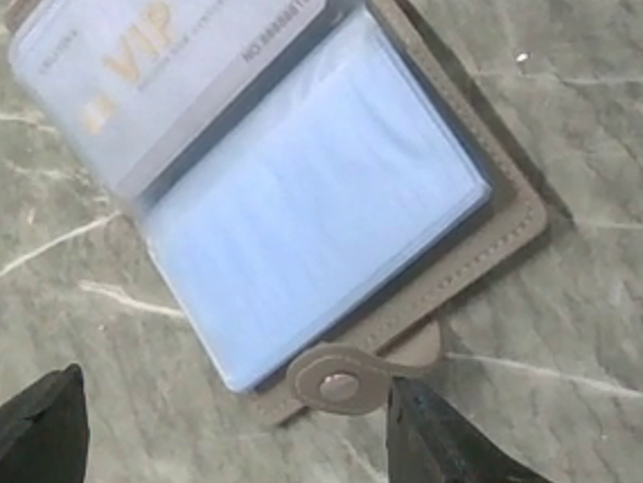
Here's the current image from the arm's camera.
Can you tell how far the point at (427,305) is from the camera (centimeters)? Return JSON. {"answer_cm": 25.8}
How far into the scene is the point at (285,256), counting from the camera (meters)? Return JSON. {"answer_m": 0.267}
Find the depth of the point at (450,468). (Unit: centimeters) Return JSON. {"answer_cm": 10.4}
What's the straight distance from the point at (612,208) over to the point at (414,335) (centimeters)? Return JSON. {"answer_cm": 6.2}
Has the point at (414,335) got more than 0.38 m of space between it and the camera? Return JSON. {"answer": false}
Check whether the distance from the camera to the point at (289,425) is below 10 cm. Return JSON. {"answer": false}
